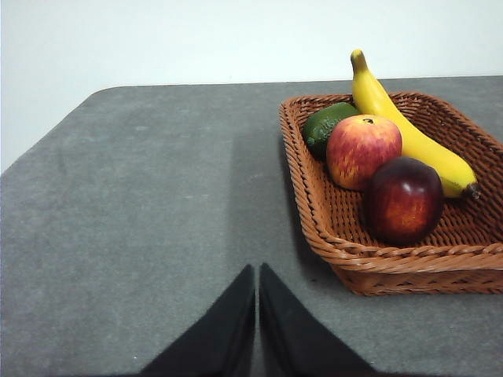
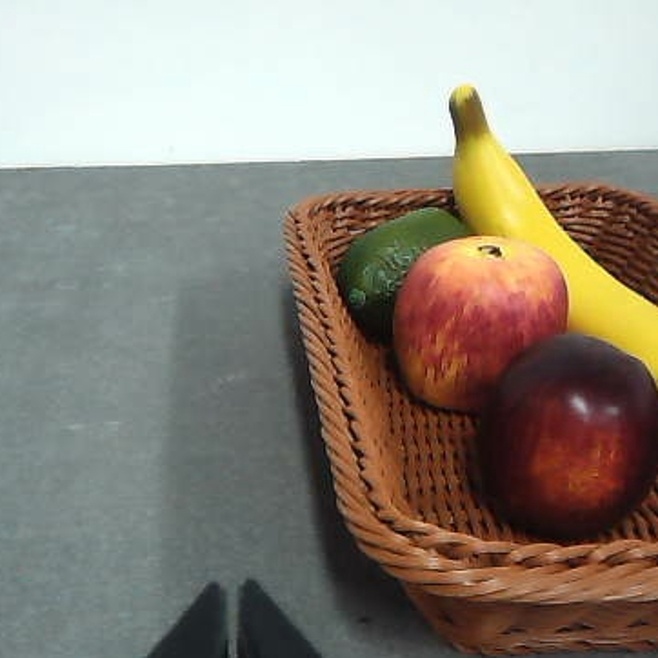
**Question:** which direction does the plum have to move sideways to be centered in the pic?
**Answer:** left

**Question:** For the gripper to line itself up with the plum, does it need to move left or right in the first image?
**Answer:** right

